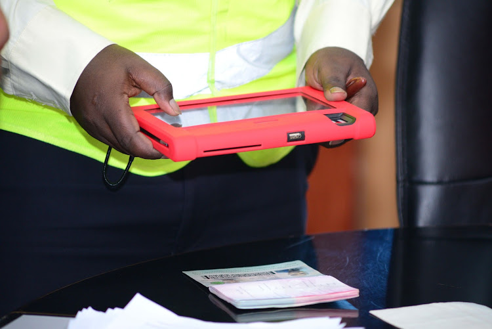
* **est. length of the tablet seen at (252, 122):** 21.0 centimeters.
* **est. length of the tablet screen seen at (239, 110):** 17.5 centimeters.
